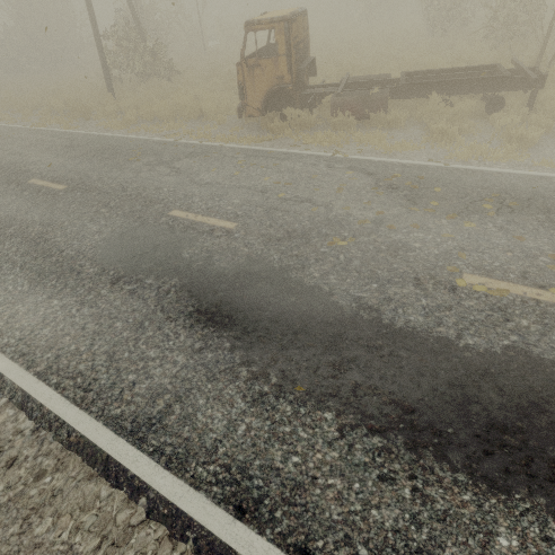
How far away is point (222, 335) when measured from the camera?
4.16 meters

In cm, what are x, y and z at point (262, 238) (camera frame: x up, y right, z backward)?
(58, -24, -569)

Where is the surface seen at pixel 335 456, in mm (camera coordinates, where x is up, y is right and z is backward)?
(-1511, 487, -2929)

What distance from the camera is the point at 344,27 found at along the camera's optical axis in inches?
1048

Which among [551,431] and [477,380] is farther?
[477,380]

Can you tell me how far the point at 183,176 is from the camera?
819 centimetres

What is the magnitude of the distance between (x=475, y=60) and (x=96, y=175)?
1351 centimetres

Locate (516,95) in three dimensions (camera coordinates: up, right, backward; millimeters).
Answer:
(4903, 6493, -10517)

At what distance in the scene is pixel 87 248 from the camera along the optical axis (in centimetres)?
611

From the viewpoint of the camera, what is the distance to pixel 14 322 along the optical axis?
4867mm

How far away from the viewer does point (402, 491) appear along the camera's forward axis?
2665mm

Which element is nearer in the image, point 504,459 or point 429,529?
point 429,529

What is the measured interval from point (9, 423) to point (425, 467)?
421 centimetres

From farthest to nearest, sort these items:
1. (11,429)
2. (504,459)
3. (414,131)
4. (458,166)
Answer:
(414,131) → (458,166) → (11,429) → (504,459)

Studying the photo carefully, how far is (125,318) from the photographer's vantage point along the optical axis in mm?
4609

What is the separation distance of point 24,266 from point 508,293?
23.1ft

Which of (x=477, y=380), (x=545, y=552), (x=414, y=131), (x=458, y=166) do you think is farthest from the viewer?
(x=414, y=131)

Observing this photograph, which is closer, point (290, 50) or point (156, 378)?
point (156, 378)

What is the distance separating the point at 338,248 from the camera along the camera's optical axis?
523cm

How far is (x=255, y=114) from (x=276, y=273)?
7.67 meters

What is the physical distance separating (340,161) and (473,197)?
2.94 meters

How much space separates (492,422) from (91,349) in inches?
168

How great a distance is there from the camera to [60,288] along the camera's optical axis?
533 centimetres
